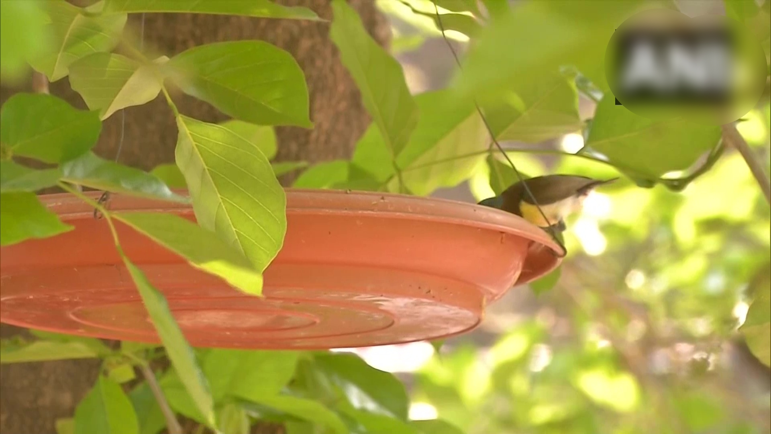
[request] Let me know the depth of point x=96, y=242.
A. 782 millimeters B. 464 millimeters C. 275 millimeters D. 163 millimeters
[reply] A
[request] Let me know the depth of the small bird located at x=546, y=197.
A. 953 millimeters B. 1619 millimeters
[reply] A
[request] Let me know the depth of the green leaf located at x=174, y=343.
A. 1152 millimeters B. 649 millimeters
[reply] B
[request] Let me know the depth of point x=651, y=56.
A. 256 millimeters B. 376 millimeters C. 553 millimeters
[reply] C
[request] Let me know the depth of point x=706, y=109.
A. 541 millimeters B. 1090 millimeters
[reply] A
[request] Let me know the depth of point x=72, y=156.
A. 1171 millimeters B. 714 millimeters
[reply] B
